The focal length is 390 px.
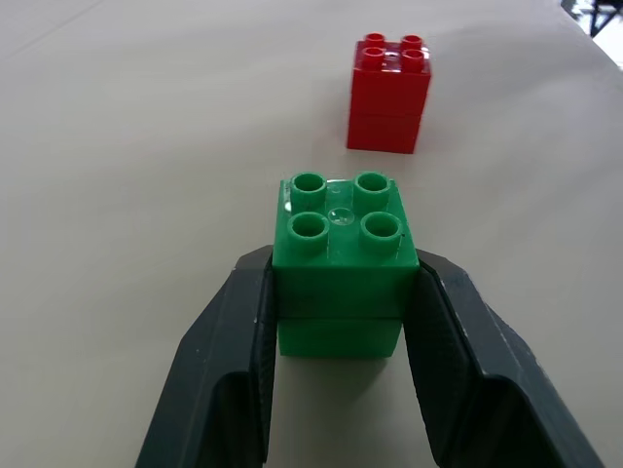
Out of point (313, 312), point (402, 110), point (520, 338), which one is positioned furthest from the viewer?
point (402, 110)

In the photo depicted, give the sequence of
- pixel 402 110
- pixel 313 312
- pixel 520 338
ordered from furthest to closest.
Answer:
pixel 402 110, pixel 313 312, pixel 520 338

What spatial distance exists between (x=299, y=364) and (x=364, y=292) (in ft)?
0.098

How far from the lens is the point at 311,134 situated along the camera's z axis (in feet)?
0.641

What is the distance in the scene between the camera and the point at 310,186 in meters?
0.100

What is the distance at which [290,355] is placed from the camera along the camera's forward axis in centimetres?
10.1

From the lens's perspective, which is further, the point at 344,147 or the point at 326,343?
the point at 344,147

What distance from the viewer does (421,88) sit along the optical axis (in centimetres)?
16.3

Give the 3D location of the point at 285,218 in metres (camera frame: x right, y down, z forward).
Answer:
(-0.006, -0.004, 0.093)

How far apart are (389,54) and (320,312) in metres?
0.131

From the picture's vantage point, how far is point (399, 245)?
0.085 meters

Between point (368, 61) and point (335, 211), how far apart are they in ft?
0.315

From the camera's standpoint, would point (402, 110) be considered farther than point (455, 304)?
Yes

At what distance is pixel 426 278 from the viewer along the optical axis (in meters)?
0.079

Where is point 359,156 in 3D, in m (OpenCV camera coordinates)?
(0.023, -0.038, 0.186)

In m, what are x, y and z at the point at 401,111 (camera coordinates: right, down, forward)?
(0.040, -0.055, 0.171)

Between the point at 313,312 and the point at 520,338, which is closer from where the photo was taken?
the point at 520,338

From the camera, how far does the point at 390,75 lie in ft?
0.527

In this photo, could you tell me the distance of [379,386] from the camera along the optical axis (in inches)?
3.88

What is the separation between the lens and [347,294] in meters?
0.088

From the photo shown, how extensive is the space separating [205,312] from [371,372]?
52 millimetres

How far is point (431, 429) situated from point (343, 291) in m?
0.033
